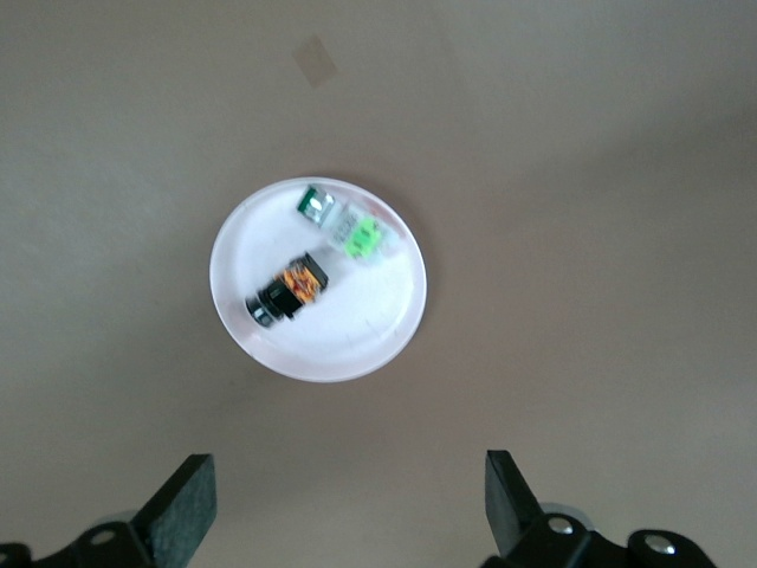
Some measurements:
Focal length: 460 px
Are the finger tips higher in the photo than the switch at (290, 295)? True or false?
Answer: False.
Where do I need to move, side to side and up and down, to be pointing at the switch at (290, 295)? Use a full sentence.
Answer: Depth aside, aligning with the switch at (290, 295) needs a move of 67 millimetres left and 38 millimetres up.
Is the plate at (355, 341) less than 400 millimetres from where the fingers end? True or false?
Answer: True.
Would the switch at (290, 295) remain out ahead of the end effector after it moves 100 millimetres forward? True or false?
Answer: True.
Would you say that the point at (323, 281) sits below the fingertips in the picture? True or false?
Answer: False.
